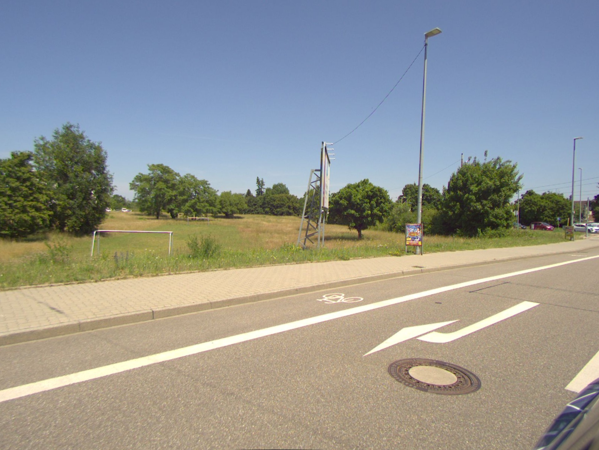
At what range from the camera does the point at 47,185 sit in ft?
135

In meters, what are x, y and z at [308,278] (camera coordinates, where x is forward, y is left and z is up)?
(8.57, -0.21, -1.18)

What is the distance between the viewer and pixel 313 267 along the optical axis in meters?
10.2

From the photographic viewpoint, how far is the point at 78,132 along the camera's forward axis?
45.3 metres

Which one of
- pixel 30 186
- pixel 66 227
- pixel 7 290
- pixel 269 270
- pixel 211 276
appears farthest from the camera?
pixel 66 227

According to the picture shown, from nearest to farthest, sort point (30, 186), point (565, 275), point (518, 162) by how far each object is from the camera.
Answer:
point (565, 275) < point (30, 186) < point (518, 162)

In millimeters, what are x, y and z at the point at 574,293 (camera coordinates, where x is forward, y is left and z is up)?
(8298, -5866, -1403)

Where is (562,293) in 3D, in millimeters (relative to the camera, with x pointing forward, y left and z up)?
(8132, -5512, -1389)

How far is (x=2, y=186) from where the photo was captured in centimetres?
3290

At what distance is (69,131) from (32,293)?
46.7 meters

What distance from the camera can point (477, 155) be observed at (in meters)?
55.2

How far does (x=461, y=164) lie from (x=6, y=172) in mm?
53868

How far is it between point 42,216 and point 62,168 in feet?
33.8

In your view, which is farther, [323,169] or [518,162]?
[518,162]

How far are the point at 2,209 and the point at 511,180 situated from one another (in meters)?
55.6

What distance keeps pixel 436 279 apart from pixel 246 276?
4820 millimetres

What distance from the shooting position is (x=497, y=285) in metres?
8.93

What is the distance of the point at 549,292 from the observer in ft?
27.1

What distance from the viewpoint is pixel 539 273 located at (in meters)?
11.4

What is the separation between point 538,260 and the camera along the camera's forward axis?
51.9 ft

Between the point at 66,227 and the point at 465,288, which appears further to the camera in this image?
the point at 66,227

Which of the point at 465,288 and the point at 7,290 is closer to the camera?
the point at 7,290

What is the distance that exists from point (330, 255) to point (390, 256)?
9.09 ft
